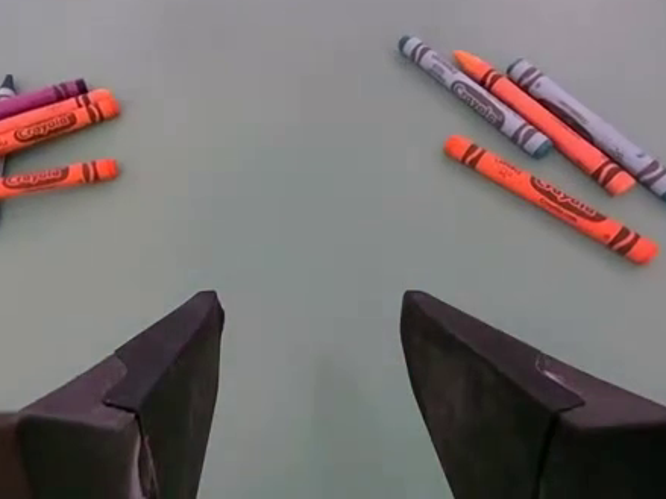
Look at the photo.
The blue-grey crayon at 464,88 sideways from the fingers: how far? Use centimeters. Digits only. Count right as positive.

7.7

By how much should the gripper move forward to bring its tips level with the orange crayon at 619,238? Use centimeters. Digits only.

7.0

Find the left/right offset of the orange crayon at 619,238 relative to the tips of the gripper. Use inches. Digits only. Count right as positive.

4.7

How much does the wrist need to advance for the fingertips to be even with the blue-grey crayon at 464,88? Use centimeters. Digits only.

12.8

